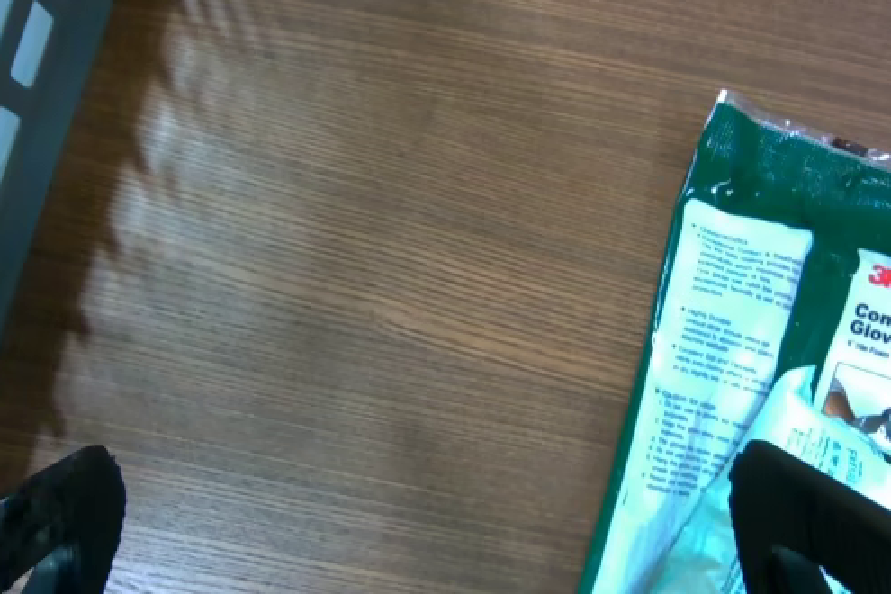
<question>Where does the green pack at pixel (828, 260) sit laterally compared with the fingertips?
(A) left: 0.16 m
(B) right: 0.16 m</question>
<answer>B</answer>
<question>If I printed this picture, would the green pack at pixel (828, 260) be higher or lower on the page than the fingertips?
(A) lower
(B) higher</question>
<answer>B</answer>
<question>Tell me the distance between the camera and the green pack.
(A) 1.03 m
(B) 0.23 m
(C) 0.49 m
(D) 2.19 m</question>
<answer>B</answer>
